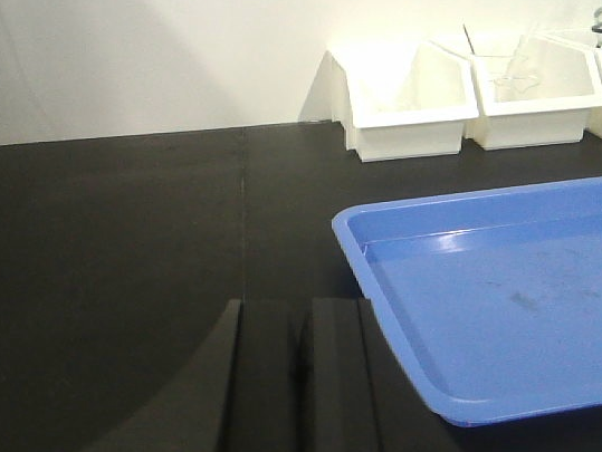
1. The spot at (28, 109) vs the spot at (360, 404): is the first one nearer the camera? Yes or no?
no
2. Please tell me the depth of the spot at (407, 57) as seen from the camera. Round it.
84 centimeters
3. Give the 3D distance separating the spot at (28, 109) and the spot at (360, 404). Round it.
86 centimeters
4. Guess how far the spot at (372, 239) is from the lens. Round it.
52 centimeters
